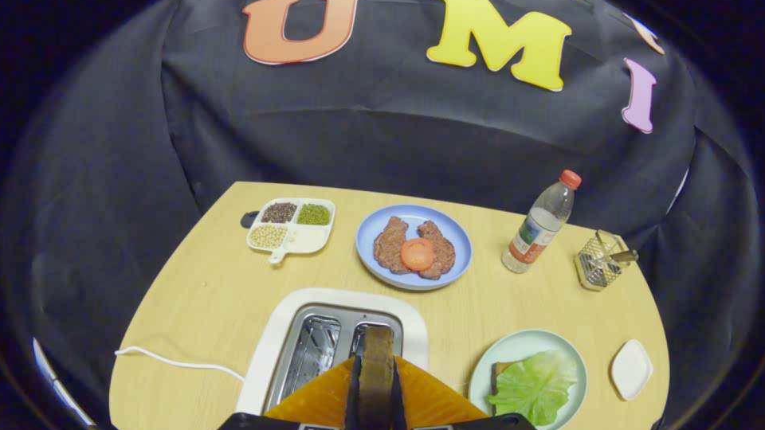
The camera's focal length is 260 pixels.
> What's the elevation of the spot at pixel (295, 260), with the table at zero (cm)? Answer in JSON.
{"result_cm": 0.0}
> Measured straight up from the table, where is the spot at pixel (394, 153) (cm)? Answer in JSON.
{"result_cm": 7.4}
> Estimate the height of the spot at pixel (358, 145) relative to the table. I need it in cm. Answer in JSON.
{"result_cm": 9.1}
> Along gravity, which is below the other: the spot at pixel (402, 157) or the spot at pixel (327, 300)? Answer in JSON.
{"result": "spot at pixel (402, 157)"}
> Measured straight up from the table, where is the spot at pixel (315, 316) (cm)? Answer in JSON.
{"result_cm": 16.1}
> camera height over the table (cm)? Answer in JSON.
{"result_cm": 34.0}
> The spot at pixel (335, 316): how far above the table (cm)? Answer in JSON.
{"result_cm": 16.2}
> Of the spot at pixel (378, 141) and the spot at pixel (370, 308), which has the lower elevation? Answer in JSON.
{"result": "spot at pixel (378, 141)"}
